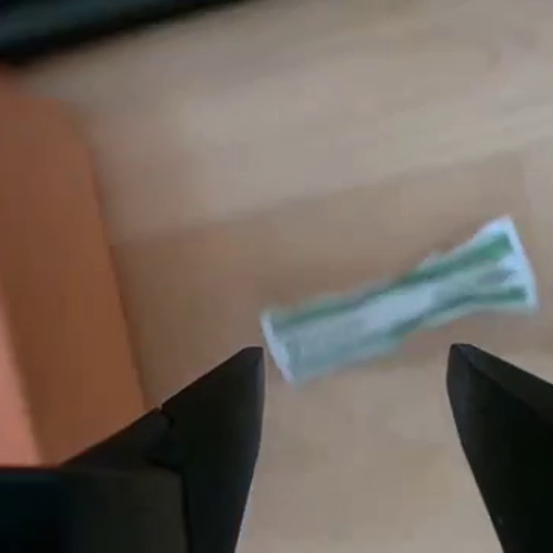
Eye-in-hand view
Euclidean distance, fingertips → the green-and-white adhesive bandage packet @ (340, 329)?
About 0.063m from the green-and-white adhesive bandage packet @ (340, 329).

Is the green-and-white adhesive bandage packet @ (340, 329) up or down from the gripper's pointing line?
To aim directly at the green-and-white adhesive bandage packet @ (340, 329), the end effector must shift, in its own frame, down.

